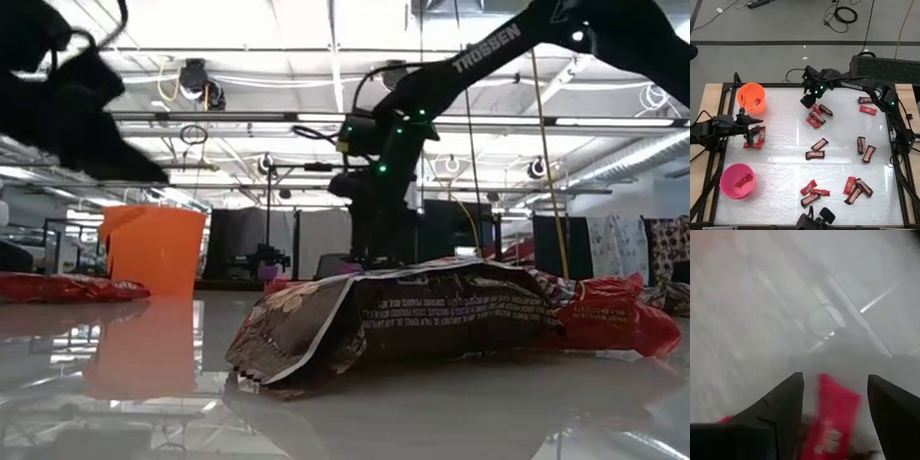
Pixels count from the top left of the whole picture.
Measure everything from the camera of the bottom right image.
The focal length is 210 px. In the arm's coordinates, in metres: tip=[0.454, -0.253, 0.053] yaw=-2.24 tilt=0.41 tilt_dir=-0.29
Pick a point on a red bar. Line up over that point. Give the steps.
Red bar: pixel (832, 415)
Going straight down, the gripper lands at: (841, 370)
Error right in the picture ≈ -0.006 m
Error up in the picture ≈ -0.031 m
Picture right, in the arm's axes = (cos(yaw), sin(yaw)) = (cos(-2.24), sin(-2.24)) = (-0.620, -0.784)
Picture up, in the arm's axes = (-sin(yaw), cos(yaw)) = (0.784, -0.620)
Move = error right * picture right + error up * picture up = -0.006 * (-0.620, -0.784) + (-0.031) * (0.784, -0.620) = (-0.021, 0.024) m
Goal = tip + move = (0.454, -0.253) + (-0.021, 0.024) = (0.433, -0.229) m
Distance to move = sqrt((-0.021)^2 + 0.024^2) = 0.032 m
Lined up already (within 0.02 m)? 0.032 >= 0.02, so no
